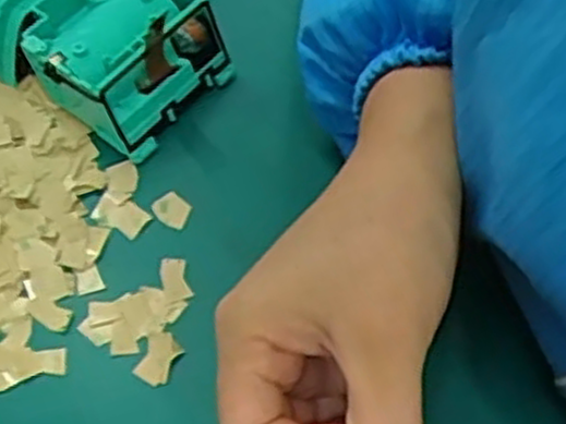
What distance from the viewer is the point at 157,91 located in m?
0.388

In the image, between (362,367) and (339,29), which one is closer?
(362,367)

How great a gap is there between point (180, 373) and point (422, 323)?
0.115 metres

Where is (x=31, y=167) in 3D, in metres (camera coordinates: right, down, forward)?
(-0.112, -0.020, 0.378)

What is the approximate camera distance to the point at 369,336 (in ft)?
0.866

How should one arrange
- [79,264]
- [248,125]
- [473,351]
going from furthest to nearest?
1. [248,125]
2. [79,264]
3. [473,351]

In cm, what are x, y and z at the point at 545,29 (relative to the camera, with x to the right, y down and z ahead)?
(7.4, -5.1, 25.0)

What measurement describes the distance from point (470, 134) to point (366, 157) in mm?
38

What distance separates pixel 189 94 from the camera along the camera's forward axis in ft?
1.318

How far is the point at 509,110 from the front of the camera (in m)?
0.263

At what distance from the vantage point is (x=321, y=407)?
0.320 m

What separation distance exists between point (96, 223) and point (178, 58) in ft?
0.282

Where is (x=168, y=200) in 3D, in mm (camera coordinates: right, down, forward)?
(-51, -5, 381)

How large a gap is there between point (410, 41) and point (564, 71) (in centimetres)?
8.3

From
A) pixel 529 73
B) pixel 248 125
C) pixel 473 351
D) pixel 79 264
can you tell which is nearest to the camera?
pixel 529 73

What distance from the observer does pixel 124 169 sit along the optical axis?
0.387 metres

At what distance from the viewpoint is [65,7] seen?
1.287 feet

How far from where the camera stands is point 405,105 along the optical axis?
1.025 ft

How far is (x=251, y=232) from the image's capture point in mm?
379

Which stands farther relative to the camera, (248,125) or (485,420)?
(248,125)

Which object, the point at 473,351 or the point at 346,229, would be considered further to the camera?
the point at 473,351

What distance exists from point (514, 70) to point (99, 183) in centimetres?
19.7

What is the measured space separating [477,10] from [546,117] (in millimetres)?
44
